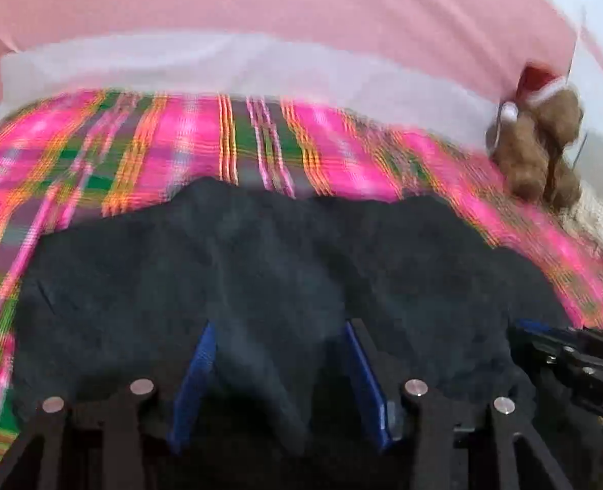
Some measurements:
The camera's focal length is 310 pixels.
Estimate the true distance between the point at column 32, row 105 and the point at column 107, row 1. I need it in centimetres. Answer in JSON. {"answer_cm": 27.9}
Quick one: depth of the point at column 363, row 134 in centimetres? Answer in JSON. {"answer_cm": 66.0}
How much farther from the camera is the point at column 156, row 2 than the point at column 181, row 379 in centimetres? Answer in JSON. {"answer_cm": 37.8}
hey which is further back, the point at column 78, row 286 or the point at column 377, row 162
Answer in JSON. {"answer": "point at column 377, row 162"}
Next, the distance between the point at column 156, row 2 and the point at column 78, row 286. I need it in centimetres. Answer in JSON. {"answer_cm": 63.9}
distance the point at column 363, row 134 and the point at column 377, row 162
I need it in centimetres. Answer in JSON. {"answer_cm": 13.8}
